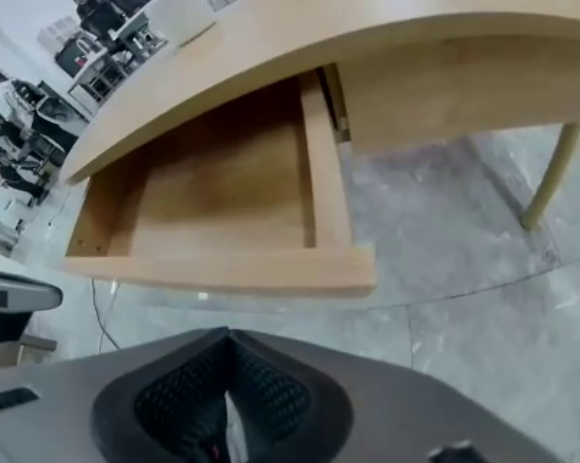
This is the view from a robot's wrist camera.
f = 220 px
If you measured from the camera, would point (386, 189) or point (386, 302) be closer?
point (386, 302)
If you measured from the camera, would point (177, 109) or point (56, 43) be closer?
point (177, 109)
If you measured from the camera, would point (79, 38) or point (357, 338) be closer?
point (357, 338)
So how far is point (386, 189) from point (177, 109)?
~56.5cm
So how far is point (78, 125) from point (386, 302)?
~429.3cm
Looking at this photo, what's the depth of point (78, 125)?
~210.3cm
